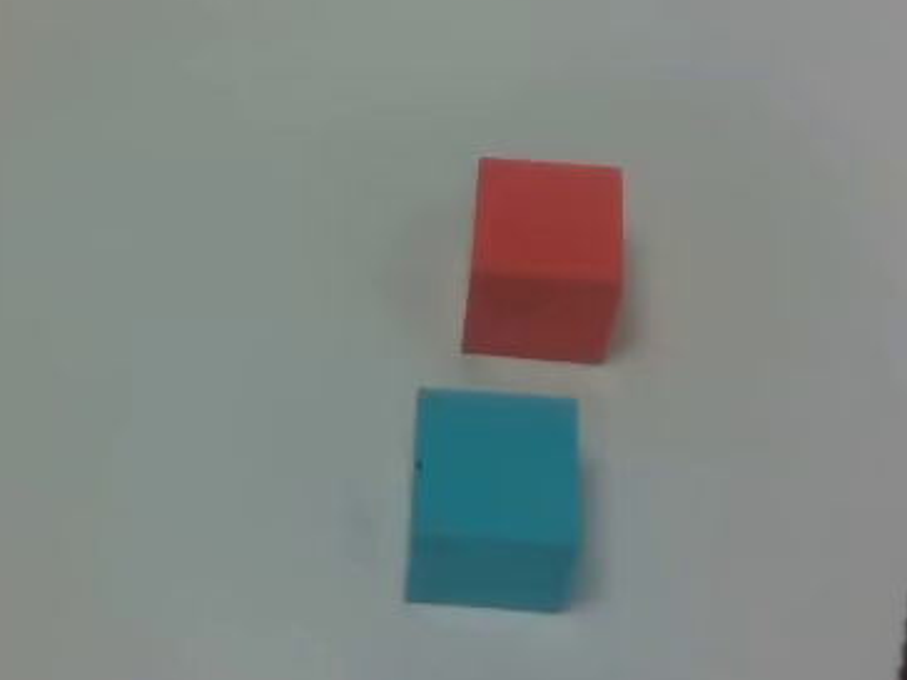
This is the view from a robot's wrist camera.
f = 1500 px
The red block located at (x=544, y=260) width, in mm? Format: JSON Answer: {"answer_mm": 38}
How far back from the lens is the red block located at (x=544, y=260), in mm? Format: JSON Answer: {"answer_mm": 385}
